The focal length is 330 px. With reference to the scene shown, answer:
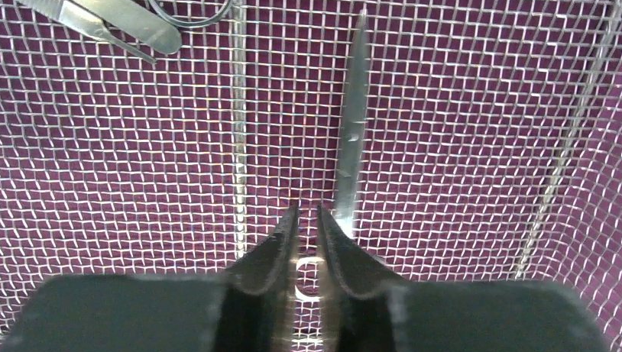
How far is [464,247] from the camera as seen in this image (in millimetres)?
170

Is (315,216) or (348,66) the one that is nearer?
(348,66)

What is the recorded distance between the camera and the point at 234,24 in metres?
0.125

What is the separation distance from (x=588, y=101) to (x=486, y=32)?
0.197 feet

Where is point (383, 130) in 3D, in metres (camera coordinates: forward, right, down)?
(0.145, 0.032, -0.020)

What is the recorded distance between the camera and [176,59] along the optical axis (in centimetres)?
12.8

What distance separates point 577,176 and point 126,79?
20.9 centimetres

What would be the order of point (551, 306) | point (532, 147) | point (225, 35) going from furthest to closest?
point (532, 147)
point (225, 35)
point (551, 306)

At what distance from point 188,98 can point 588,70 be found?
0.554ft

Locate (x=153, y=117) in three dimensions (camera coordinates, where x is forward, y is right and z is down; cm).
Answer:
(13.7, -6.6, -2.5)

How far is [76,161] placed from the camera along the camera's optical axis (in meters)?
0.142

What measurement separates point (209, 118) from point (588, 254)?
0.187 m

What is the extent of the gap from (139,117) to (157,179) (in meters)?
0.029

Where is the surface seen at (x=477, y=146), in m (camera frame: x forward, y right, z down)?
(0.150, 0.077, -0.013)

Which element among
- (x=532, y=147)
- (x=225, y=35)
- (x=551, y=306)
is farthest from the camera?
(x=532, y=147)

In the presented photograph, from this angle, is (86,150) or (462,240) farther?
(462,240)

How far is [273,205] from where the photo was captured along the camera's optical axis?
0.157 m

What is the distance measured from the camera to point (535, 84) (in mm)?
141

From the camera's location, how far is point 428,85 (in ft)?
0.455

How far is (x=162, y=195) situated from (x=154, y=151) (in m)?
0.022

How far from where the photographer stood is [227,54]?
0.130 meters

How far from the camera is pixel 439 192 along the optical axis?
0.517 ft
